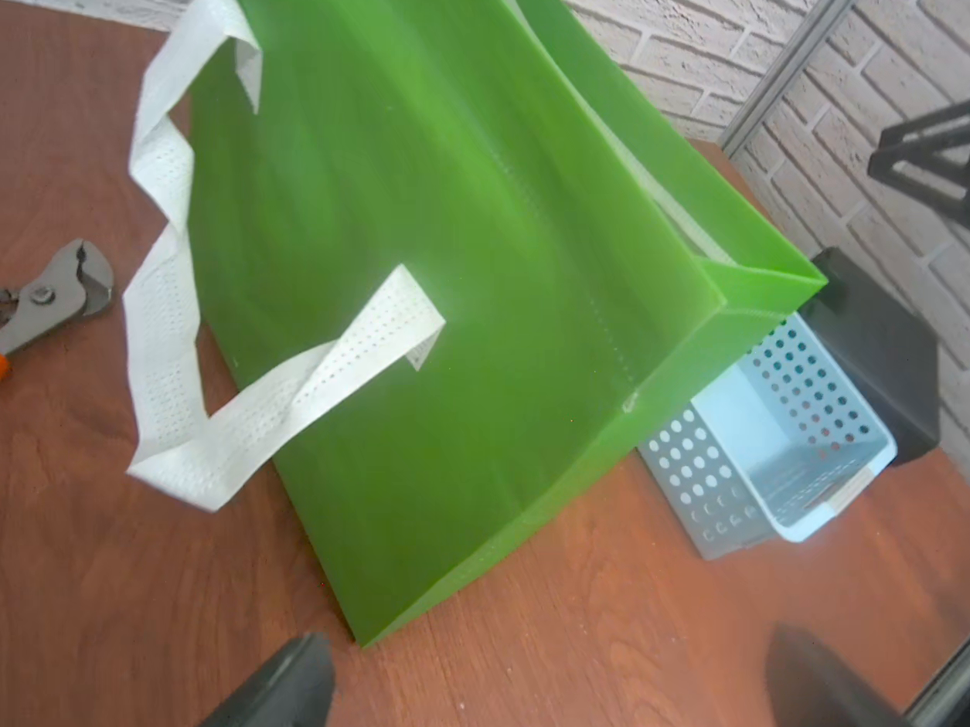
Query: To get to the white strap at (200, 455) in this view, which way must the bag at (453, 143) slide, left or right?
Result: left
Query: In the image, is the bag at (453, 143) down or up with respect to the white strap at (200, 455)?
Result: up
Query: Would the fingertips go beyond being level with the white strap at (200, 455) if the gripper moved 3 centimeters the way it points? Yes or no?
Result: no
